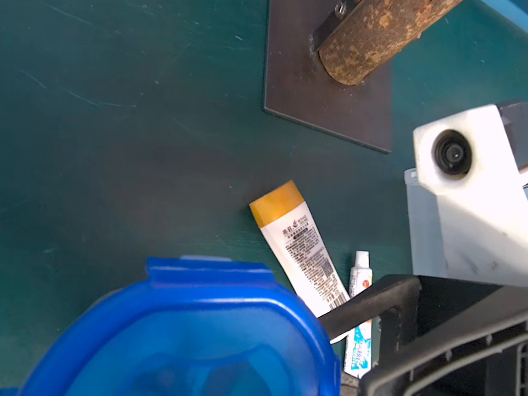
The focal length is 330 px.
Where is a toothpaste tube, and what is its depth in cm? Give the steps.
Pixel: (282, 213)
Edge pixels: (279, 262), (321, 239)
Apparent size = √((321 − 279)² + (262 − 239)²) = 48 px
Actual size ≈ 3.5 cm
Depth = focal length × actual size ÷ apparent size = 330 × 3.5 ÷ 48 = 24.1 cm
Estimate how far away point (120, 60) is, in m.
0.211
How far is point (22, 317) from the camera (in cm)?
17.3
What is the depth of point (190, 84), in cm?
23.3
